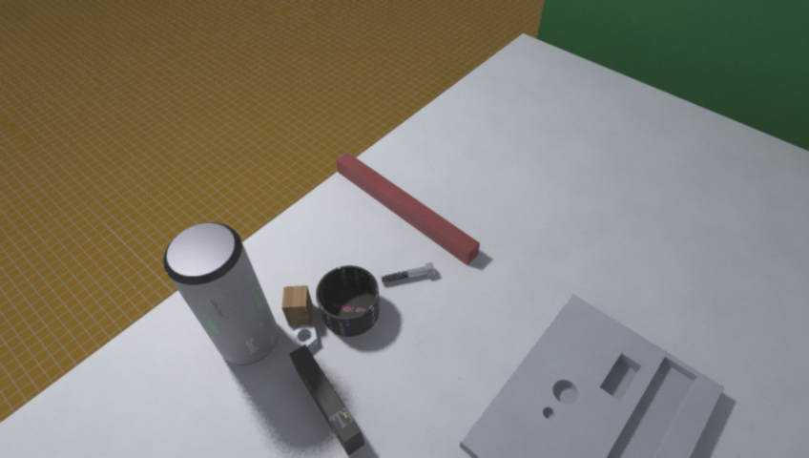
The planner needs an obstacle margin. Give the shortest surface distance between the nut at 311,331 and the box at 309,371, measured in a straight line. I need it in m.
About 0.008 m.
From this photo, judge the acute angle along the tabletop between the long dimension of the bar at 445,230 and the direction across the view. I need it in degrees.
About 44°.
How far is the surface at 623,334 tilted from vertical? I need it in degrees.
About 90°.
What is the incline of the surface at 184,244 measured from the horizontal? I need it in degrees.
About 0°.
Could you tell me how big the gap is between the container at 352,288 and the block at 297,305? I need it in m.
About 0.008 m.
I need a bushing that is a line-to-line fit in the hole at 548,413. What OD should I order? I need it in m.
About 0.009 m.
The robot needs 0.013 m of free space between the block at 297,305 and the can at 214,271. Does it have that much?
No.
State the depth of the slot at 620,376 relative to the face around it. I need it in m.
About 0.012 m.
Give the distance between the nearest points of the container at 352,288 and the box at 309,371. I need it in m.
About 0.030 m.
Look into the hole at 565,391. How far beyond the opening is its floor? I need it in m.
About 0.008 m.
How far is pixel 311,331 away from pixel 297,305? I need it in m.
About 0.028 m.
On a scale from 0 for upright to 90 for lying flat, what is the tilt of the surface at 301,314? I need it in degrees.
About 0°.
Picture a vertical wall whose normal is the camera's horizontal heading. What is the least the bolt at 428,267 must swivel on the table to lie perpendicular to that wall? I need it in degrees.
About 77°.
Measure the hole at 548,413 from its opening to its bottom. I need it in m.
About 0.007 m.
